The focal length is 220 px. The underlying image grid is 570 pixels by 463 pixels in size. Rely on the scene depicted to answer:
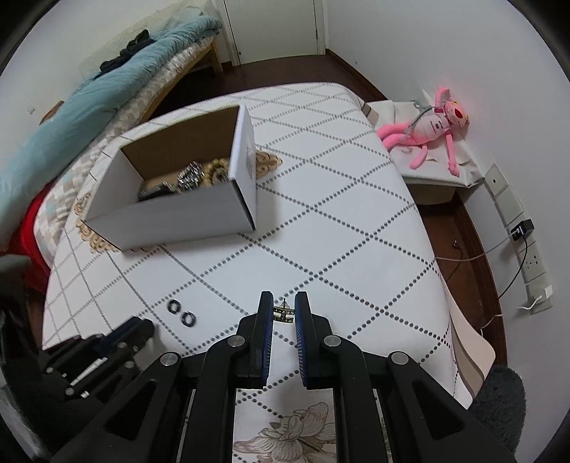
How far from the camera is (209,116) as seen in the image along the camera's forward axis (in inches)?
8.20

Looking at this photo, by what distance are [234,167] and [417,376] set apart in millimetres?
159

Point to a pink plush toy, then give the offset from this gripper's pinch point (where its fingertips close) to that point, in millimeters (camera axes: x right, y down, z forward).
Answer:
(431,132), offset (491, -401, 409)

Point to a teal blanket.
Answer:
(107, 100)

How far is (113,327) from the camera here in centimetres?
17.7

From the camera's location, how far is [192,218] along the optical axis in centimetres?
18.0

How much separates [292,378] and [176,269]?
148 millimetres

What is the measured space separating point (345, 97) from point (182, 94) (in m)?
1.835

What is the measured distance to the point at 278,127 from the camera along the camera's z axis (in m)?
0.285

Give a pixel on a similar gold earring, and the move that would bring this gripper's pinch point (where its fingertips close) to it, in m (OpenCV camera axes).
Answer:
(284,314), offset (0.000, 0.006, -0.006)

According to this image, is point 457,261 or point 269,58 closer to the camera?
point 457,261

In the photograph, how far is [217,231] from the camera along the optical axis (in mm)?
203

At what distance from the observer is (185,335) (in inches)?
6.69

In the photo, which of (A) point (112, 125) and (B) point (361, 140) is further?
(A) point (112, 125)

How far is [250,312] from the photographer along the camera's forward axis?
0.175m

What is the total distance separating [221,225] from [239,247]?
2.7 cm

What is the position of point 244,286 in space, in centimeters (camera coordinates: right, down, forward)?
(-3.3, 3.9, 18.6)

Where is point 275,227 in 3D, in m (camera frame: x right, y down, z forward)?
(-0.008, -0.014, 0.209)

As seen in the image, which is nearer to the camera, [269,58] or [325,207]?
[325,207]

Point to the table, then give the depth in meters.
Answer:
(356,214), 0.205 meters

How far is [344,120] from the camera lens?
0.914 ft
